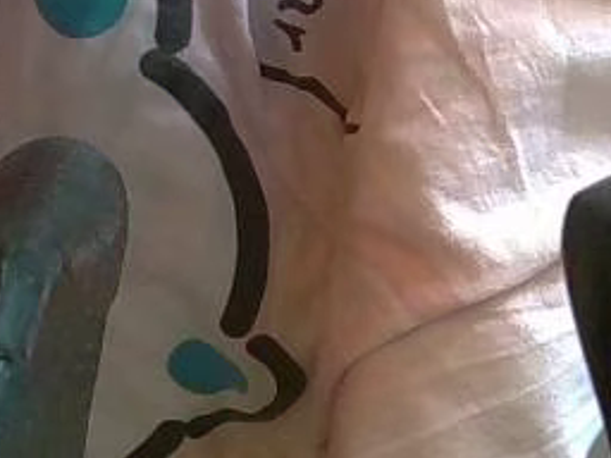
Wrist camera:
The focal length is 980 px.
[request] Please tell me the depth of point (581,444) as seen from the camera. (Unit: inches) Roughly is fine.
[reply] 8 in from the camera.
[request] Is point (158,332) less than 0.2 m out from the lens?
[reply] Nope.
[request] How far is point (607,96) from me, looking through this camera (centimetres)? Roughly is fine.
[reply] Somewhere near 22 cm.
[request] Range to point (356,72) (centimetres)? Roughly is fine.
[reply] About 28 cm.
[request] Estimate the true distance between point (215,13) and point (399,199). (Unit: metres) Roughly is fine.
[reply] 0.10 m or so.
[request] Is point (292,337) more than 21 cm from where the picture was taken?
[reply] Yep.
